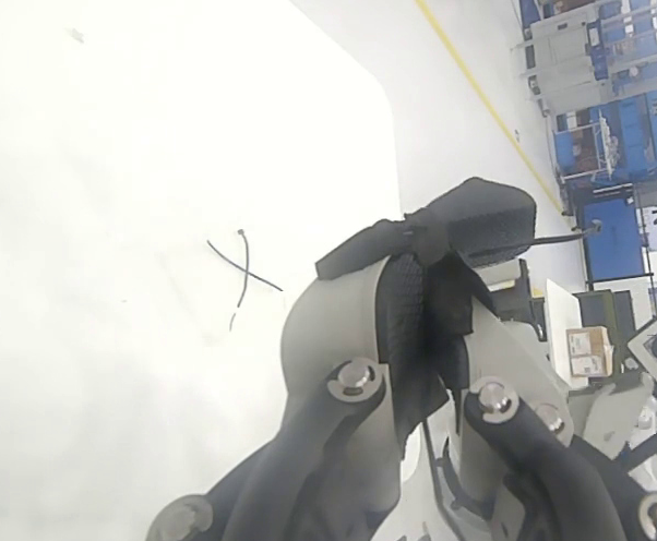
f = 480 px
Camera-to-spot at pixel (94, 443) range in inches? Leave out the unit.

14.0

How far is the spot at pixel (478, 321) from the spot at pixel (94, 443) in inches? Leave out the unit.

12.5

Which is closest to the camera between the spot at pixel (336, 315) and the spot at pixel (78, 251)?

spot at pixel (336, 315)

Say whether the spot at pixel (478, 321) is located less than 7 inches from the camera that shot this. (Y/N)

Y.

